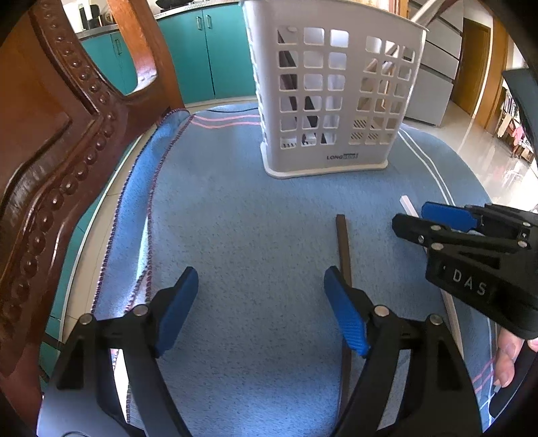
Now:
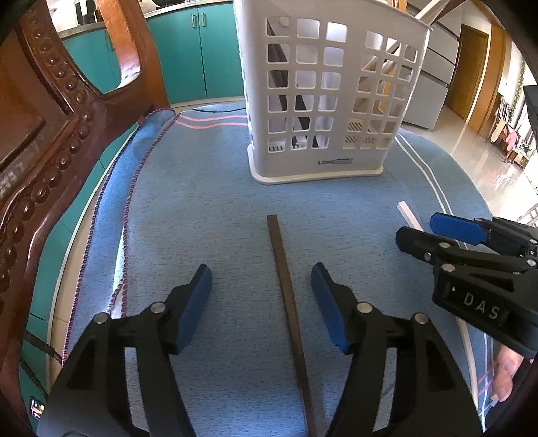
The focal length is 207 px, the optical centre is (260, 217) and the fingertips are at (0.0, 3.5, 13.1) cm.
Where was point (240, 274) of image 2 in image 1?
[259, 259]
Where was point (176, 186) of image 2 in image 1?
[196, 181]
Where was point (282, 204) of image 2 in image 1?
[295, 196]
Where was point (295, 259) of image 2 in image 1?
[308, 244]
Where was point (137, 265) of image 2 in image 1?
[161, 252]
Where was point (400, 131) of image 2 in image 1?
[403, 127]
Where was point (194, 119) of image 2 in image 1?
[208, 119]
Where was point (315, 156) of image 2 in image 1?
[324, 151]
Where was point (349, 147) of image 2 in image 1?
[355, 143]
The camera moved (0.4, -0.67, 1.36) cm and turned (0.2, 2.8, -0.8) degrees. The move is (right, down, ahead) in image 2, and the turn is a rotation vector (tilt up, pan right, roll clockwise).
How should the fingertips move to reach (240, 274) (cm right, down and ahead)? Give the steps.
In image 1: (259, 259)
Lens distortion: too large to triangulate
Estimated depth ≈ 12.2 cm
Right of the camera = (x − centre x) × depth ÷ focal length = (240 − 260) × 12.2 ÷ 207 = -1.2 cm
Down from the camera = (y − centre y) × depth ÷ focal length = (274 − 217) × 12.2 ÷ 207 = 3.4 cm
From the fingertips = (right, down, depth) − fingertips = (-1.2, 3.4, 12.2) − (0.0, 3.5, 13.1) = (-1.2, -0.1, -0.9) cm
If I closed now, would that point be between the fingertips? yes
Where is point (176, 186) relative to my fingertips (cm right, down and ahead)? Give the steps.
In image 1: (196, 181)
Lens distortion: small
Corrected for the turn = (196, 181) rotated by (-0.2, -2.8, 0.8) degrees = (185, 180)
Shift in x = 185 − 176 = 9 px, too small to triangulate
Estimated depth ≈ 16.0 cm
Right of the camera ≈ -6.9 cm
Down from the camera ≈ -2.6 cm
From the fingertips = (right, down, depth) − fingertips = (-6.9, -2.6, 16.0) − (0.0, 3.5, 13.1) = (-6.9, -6.1, 2.9) cm
If I closed now, would that point be between the fingertips? no
